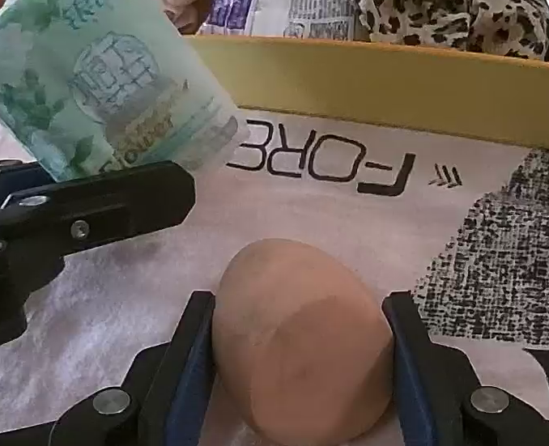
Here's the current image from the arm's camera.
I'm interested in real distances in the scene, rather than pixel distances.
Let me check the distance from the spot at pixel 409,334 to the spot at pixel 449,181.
around 62 millimetres
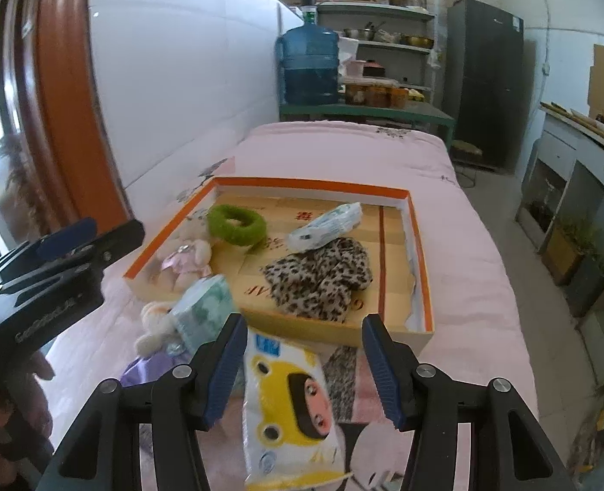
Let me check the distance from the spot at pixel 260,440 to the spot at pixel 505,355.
around 224 millimetres
